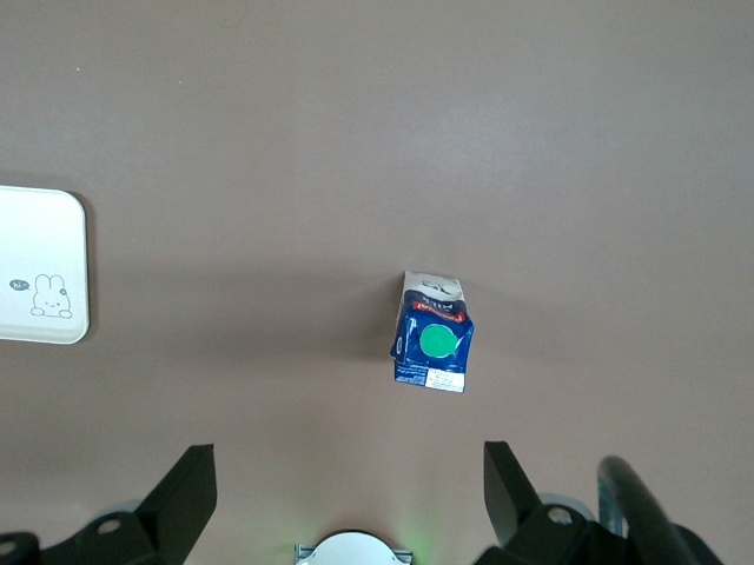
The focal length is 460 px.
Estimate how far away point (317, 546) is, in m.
0.712
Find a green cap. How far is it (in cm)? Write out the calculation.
Location: (438, 341)
Edges: (420, 340), (457, 340)
Size in the image = 457 - 420 = 37 px
Physical size: about 3.6 cm
Depth = focal length * physical size / size in the image = 460 * 3.6 / 37 = 44.8 cm
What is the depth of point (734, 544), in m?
0.699
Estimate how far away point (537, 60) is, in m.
0.574
